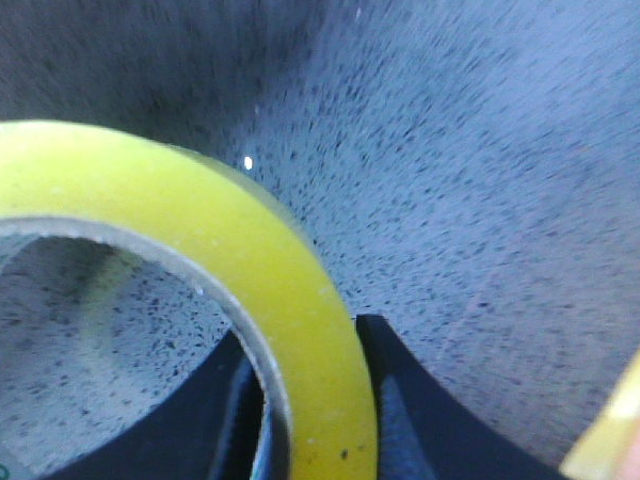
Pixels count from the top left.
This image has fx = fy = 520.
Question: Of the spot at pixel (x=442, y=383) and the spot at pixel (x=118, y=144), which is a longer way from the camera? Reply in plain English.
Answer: Comparing the spot at pixel (x=442, y=383) with the spot at pixel (x=118, y=144), the object at greater depth is the spot at pixel (x=442, y=383).

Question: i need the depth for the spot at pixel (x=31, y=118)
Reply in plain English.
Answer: The range from the camera to the spot at pixel (x=31, y=118) is 211 millimeters.

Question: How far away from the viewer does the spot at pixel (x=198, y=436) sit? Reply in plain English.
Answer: Seen from the camera, the spot at pixel (x=198, y=436) lies at a depth of 68 millimeters.

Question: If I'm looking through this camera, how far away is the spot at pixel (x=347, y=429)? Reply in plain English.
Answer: The spot at pixel (x=347, y=429) sits 86 millimeters from the camera.

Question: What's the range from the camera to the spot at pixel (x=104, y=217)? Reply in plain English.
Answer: The distance between the lens and the spot at pixel (x=104, y=217) is 75 millimeters.

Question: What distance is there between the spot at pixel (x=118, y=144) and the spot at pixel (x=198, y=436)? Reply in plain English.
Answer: The direct distance between the spot at pixel (x=118, y=144) and the spot at pixel (x=198, y=436) works out to 42 millimeters.

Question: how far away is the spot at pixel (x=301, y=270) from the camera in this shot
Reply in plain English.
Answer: As far as I can tell, the spot at pixel (x=301, y=270) is 83 millimeters from the camera.

